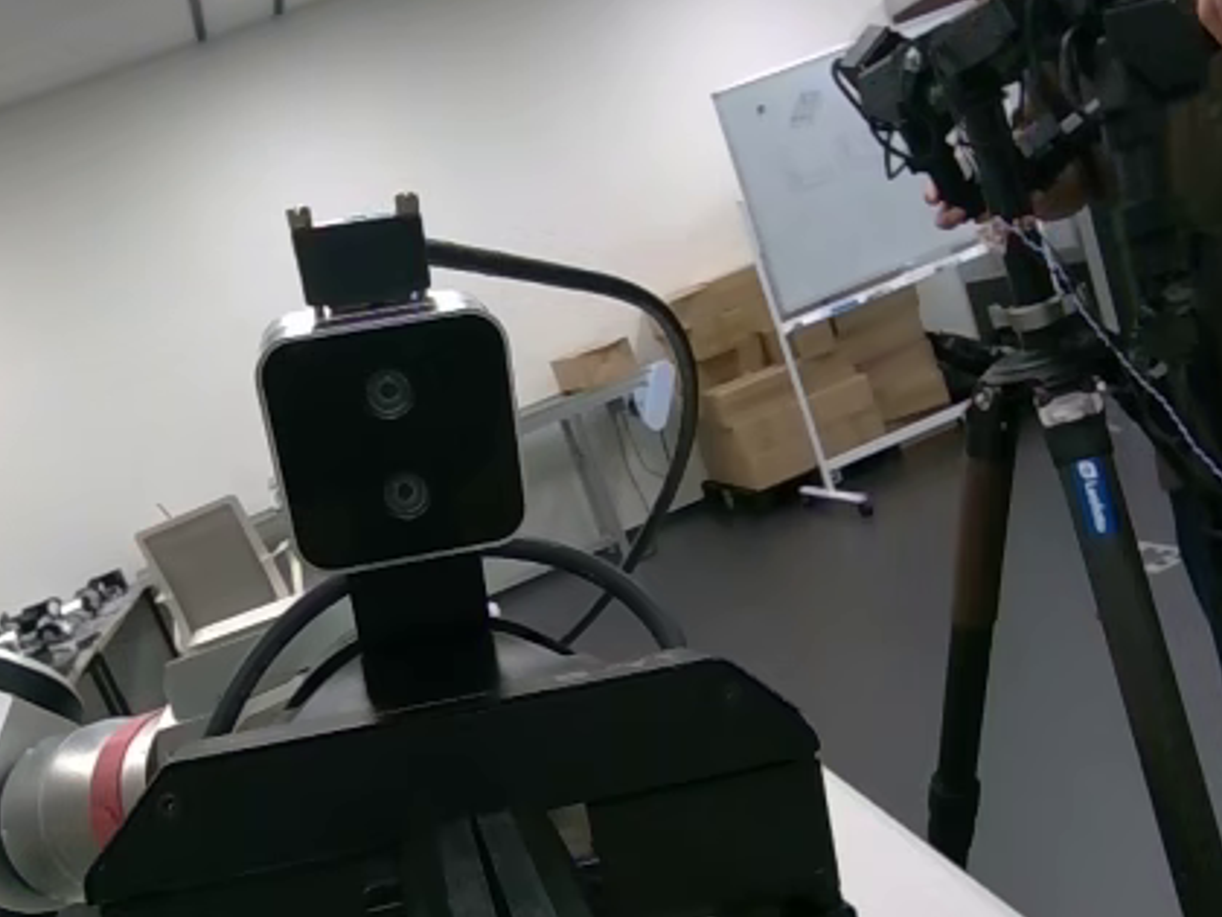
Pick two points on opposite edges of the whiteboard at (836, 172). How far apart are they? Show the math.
Physical size ≈ 83.6 cm
Edges: (795, 65), (877, 277)
Size in the image = √((877 - 795)² + (277 - 65)²) = 227 px
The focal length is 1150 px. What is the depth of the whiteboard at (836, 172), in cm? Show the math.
Distance from the camera = focal length × physical size / size in the image = 1150 × 83.6 / 227 = 423.5 cm
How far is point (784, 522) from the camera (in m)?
4.567
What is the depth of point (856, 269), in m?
4.363
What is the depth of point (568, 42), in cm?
472.0
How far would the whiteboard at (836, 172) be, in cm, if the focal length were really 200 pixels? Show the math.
Distance from the camera = focal length × physical size / size in the image = 200 × 83.6 / 227 = 73.7 cm
